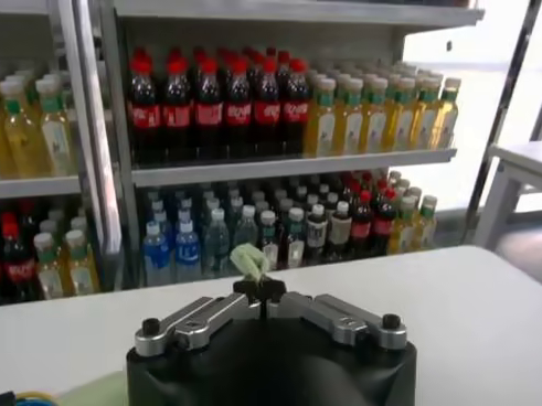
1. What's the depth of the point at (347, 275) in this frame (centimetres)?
It's roughly 39.6cm from the lens.
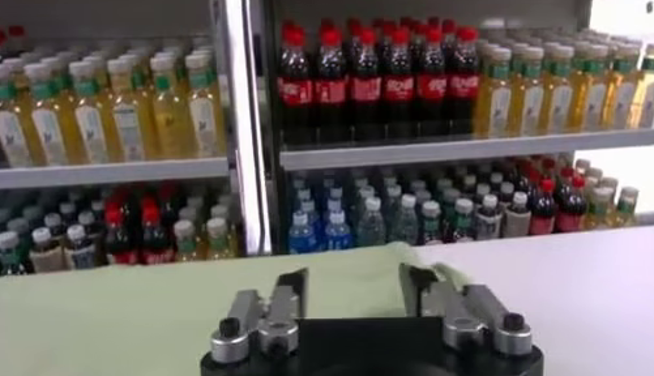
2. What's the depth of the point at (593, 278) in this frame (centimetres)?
It's roughly 34.6cm from the lens.
